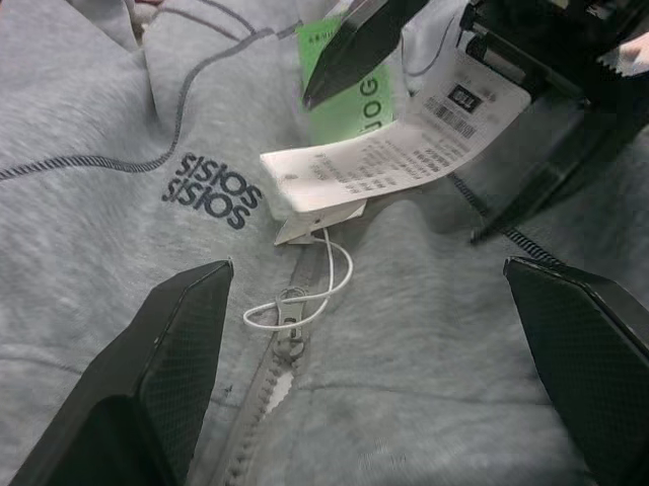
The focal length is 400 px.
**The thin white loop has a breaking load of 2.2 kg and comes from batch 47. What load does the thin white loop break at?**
2.2 kg

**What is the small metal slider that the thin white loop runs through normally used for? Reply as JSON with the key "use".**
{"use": "opening and closing a zip"}

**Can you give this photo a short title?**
Tagged grey zip-up garment

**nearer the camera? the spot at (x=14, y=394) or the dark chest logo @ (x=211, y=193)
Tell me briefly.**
I'd say the spot at (x=14, y=394).

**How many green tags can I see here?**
There is one green tag.

